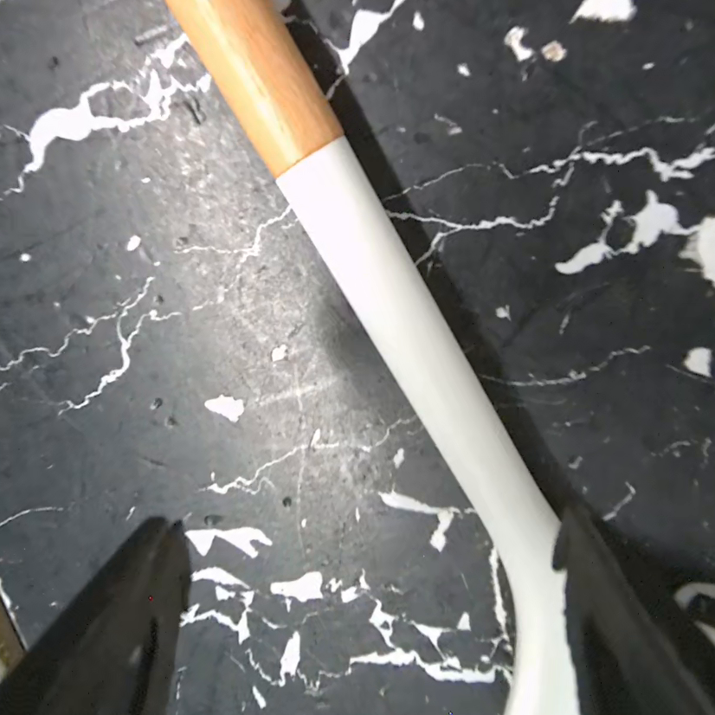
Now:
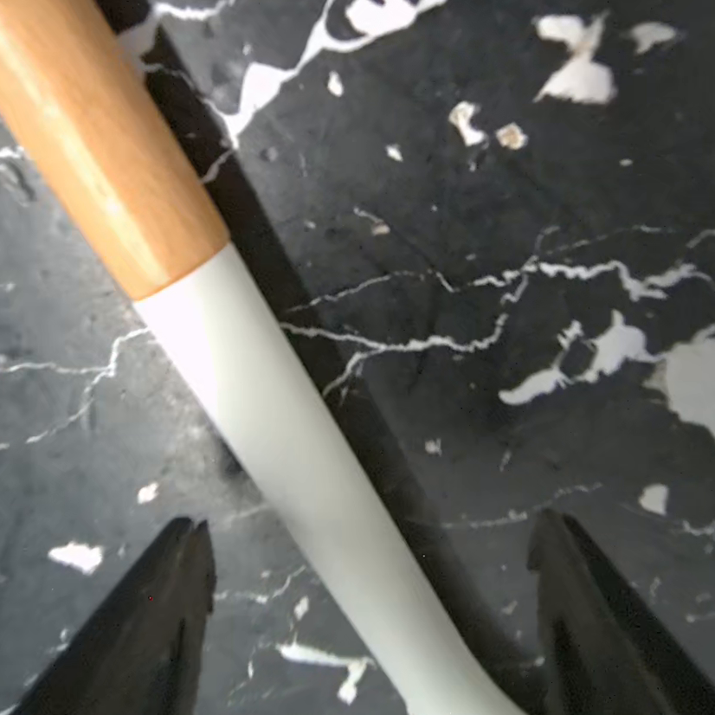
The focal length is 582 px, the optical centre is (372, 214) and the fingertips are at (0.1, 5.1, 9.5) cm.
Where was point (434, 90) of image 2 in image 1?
[492, 20]
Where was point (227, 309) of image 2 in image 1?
[342, 182]
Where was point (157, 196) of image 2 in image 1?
[295, 94]
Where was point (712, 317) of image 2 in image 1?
out of view
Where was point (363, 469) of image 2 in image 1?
[449, 327]
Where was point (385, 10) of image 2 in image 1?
out of view
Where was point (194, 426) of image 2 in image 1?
[316, 295]
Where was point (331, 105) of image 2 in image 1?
[416, 37]
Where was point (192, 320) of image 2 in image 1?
[318, 191]
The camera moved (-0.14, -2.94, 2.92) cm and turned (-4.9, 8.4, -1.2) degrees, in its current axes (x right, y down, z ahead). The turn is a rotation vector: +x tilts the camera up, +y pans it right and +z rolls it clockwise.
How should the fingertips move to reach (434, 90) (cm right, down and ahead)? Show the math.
Match in image 1: (492, 20)
Lens distortion: small
Corrected for the turn = (492, 20) rotated by (4.9, -8.4, 1.2) degrees = (412, -31)
Shift in y = -31 - 90 = -121 px
Pixels from centre = -31 - 214 = -245 px
Depth = (focal length · move down - pixels from centre · move ahead) / shift = (582 · (-2.94) - (-245) · 2.92) / (-121) = (-1711.08 - (-715.4)) / (-121) = -995.68 / (-121) = 8.2 cm
Right of the camera ≈ 0.9 cm
Down from the camera ≈ -1.6 cm
Offset = (right, down, depth) - fingertips = (0.9, -1.6, 8.2) - (0.1, 5.1, 9.5) = (0.8, -6.7, -1.3) cm
Would closing now pinch that exact spot? no
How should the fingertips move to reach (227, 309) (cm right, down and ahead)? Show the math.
Match in image 1: (342, 182)
Lens distortion: small
Corrected for the turn = (342, 182) rotated by (4.9, -8.4, 1.2) degrees = (256, 129)
Shift in y = 129 - 309 = -180 px
Pixels from centre = 129 - 214 = -85 px
Depth = (focal length · move down - pixels from centre · move ahead) / shift = (582 · (-2.94) - (-85) · 2.92) / (-180) = (-1711.08 - (-248.2)) / (-180) = -1462.88 / (-180) = 8.1 cm
Right of the camera = (x - centre x) · depth / focal length = (227 - 372) · 8.1 / 582 = -2.0 cm
Down from the camera = (y - centre y) · depth / focal length = (309 - 214) · 8.1 / 582 = 1.3 cm
Offset = (right, down, depth) - fingertips = (-2.0, 1.3, 8.1) - (0.1, 5.1, 9.5) = (-2.1, -3.8, -1.4) cm
Would closing now pinch that exact spot? no
